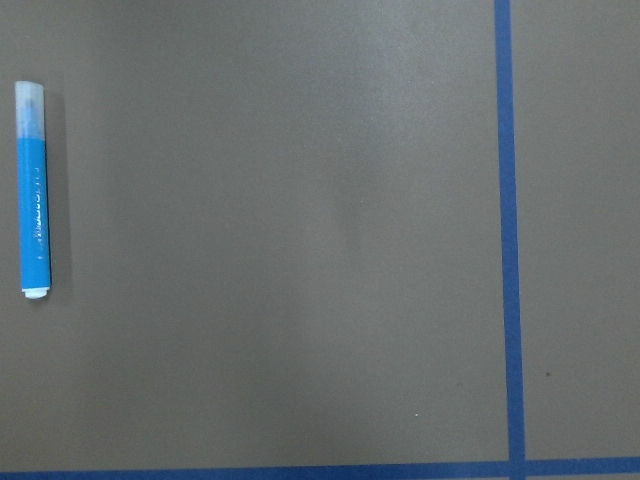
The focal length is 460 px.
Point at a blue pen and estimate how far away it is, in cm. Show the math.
Location: (30, 94)
Edge pixels: (28, 82), (36, 298)
Size in pixels = sqrt((36 - 28)^2 + (298 - 82)^2) = 216 px
Actual size: about 13.5 cm
Distance = focal length * actual size / size in pixels = 460 * 13.5 / 216 = 28.8 cm
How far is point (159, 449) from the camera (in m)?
0.287
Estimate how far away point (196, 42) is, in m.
0.296
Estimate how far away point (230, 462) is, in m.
0.286
